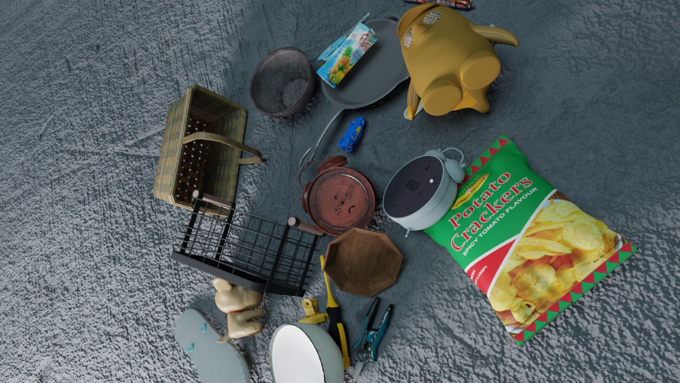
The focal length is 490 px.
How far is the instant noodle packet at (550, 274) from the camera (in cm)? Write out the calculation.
Opposite edges: (467, 166), (578, 299)
Real span parallel to the image plane ≈ 25.1 cm
Span in the image = √((578 − 467)² + (299 − 166)²) = 173 px
Distance = focal length × real span ÷ span in the image = 490 × 25.1 ÷ 173 = 71.1 cm
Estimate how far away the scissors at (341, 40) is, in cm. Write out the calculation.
Opposite edges: (320, 60), (368, 12)
Real span parallel to the image plane ≈ 13.3 cm
Span in the image = √((368 − 320)² + (60 − 12)²) = 68 px
Distance = focal length × real span ÷ span in the image = 490 × 13.3 ÷ 68 = 95.8 cm
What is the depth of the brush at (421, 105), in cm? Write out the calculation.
Opposite edges: (492, 23), (405, 118)
Real span parallel to the image plane ≈ 22.7 cm
Span in the image = √((492 − 405)² + (118 − 23)²) = 129 px
Distance = focal length × real span ÷ span in the image = 490 × 22.7 ÷ 129 = 86.2 cm
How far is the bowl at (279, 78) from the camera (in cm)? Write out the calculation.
Opposite edges: (282, 47), (282, 117)
Real span parallel to the image plane ≈ 14.2 cm
Span in the image = 117 − 47 = 70 px
Distance = focal length × real span ÷ span in the image = 490 × 14.2 ÷ 70 = 99.4 cm
